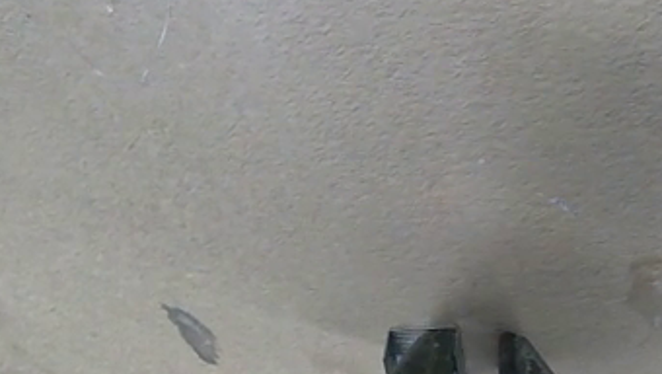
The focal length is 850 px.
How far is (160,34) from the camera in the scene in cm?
12.8

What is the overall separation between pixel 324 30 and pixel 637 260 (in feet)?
0.198

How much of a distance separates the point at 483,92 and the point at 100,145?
2.38 inches

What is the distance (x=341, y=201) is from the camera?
13.6 cm

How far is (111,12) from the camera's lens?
0.128 meters

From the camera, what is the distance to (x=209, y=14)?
0.124 metres

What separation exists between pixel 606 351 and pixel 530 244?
0.026m

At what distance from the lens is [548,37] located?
11.5 cm

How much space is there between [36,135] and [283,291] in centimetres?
4.6

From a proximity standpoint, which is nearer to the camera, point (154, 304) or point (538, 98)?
point (538, 98)

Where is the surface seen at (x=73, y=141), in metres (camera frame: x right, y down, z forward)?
(-0.039, -0.007, 0.141)

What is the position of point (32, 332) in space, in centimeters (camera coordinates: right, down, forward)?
(-5.4, 2.7, 16.6)

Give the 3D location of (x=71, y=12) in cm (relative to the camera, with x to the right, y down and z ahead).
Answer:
(-3.6, -2.4, 12.9)

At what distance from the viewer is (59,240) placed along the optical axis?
152 millimetres

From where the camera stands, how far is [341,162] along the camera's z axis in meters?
0.132

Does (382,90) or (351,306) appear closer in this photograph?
(382,90)

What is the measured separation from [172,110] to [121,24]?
0.014 meters

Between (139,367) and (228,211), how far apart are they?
0.043 metres

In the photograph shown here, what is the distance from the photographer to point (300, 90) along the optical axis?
12.7 cm

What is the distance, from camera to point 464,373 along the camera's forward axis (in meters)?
0.149

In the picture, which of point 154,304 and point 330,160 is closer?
point 330,160
